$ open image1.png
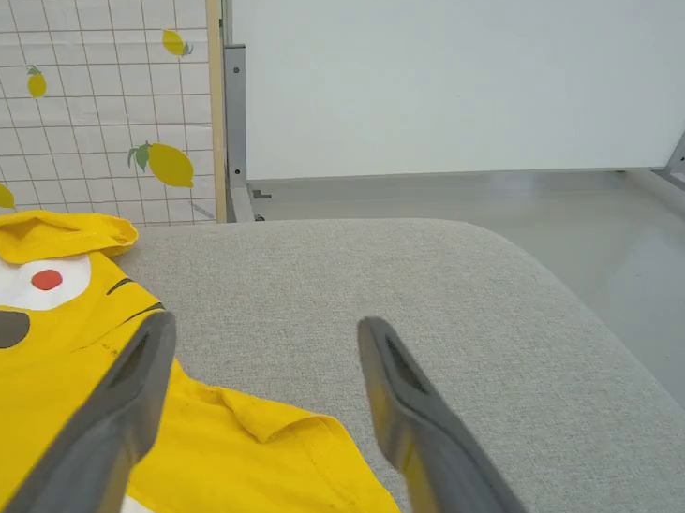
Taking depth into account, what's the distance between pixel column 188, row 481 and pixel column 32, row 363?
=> about 12.7 cm
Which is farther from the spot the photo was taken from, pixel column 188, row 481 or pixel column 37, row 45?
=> pixel column 37, row 45
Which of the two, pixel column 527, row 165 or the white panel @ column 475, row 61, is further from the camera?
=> pixel column 527, row 165
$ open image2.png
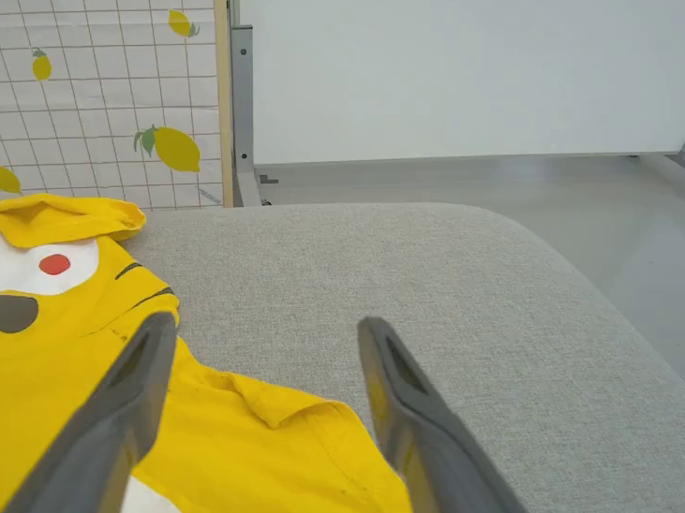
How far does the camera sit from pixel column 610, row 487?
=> about 26.2 cm
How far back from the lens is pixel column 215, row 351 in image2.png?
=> about 26.3 cm
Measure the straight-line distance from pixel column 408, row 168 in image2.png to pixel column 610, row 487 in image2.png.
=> about 101.5 cm
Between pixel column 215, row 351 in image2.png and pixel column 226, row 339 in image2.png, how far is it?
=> about 1.2 cm
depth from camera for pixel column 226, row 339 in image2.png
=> about 27.2 cm
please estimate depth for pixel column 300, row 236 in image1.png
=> about 41.6 cm
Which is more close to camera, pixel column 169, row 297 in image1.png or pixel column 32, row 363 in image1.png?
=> pixel column 32, row 363 in image1.png
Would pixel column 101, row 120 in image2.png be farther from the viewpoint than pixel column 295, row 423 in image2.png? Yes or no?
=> yes
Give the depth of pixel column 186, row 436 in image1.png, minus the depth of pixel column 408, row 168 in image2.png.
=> -99.6 cm
